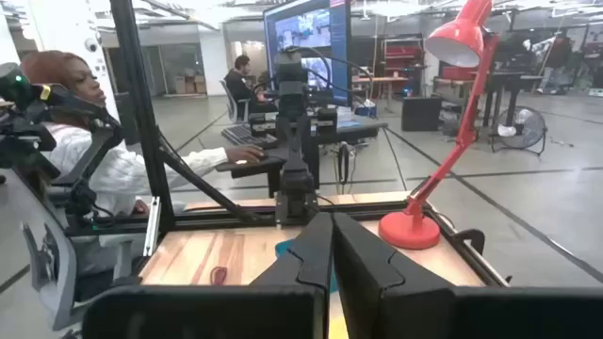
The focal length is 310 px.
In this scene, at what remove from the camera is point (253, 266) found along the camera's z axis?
679 millimetres

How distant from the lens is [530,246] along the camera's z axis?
207.0 centimetres

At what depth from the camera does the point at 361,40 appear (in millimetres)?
4632

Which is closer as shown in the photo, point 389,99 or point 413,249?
point 413,249

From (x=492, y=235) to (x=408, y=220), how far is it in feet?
6.02

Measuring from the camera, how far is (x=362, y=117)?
148.4cm

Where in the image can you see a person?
(79, 82)

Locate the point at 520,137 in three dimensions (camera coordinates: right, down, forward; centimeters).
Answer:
(272.0, -43.0, 378.7)

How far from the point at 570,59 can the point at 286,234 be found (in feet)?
17.73

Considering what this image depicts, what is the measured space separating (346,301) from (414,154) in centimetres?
402.0

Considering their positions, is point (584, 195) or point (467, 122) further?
point (584, 195)

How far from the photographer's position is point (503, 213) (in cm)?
248.9

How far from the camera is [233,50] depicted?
4.53 metres

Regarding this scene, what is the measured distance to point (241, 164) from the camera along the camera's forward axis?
1.14 meters

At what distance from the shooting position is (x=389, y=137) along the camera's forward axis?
15.092 feet

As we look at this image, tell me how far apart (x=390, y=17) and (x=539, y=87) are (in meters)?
2.32

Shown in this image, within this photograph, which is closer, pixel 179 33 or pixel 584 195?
pixel 584 195

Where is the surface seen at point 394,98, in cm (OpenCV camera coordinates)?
(150.2, -119.7, 500.9)
